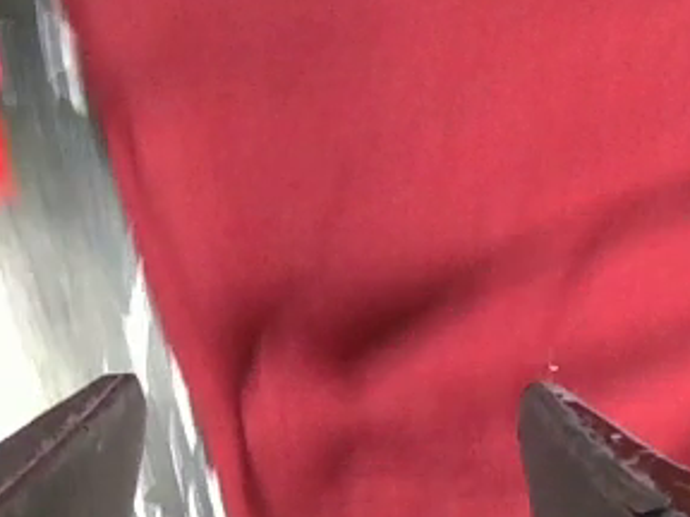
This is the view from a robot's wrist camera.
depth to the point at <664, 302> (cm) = 34.3
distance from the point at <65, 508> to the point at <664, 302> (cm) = 28.0
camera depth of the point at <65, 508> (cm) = 10.7
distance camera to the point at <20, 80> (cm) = 24.8
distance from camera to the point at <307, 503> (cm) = 31.5
